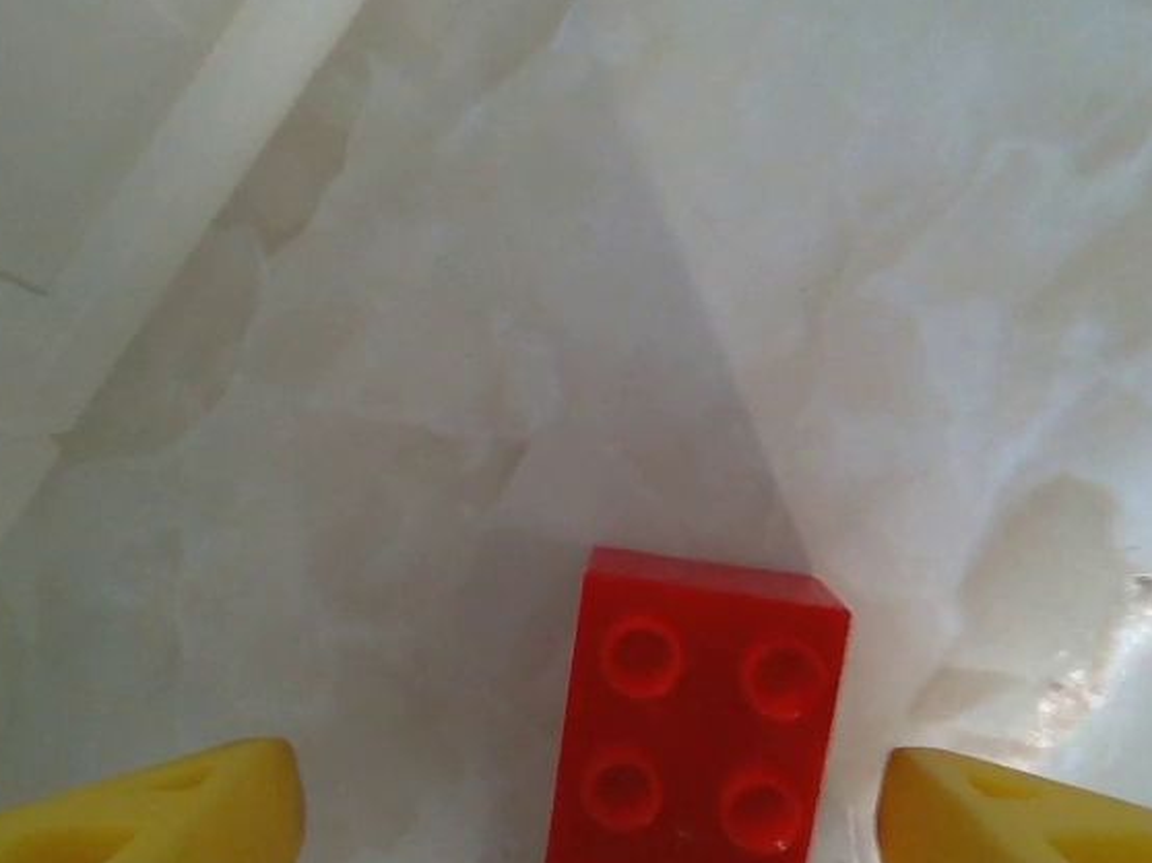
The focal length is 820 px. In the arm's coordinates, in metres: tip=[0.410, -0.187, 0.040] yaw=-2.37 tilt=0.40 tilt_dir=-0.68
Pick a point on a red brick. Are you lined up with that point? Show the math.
Red brick: at (690, 804)
Spot straight below the gripper: (590, 780)
Error right in the picture ≈ 0.011 m
Error up in the picture ≈ -0.003 m
Picture right, in the arm's axes = (cos(yaw), sin(yaw)) = (cos(-2.37), sin(-2.37)) = (-0.717, -0.697)
Picture up, in the arm's axes = (-sin(yaw), cos(yaw)) = (0.697, -0.717)
Move = error right × picture right + error up × picture up = 0.011 × (-0.717, -0.697) + (-0.003) × (0.697, -0.717) = (-0.010, -0.006) m
Target = tip + move = (0.410, -0.187) + (-0.010, -0.006) = (0.400, -0.193) m
Distance to move = √((-0.010)² + (-0.006)²) = 0.012 m
Lined up (within 0.02 m)? 0.012 < 0.02, so yes
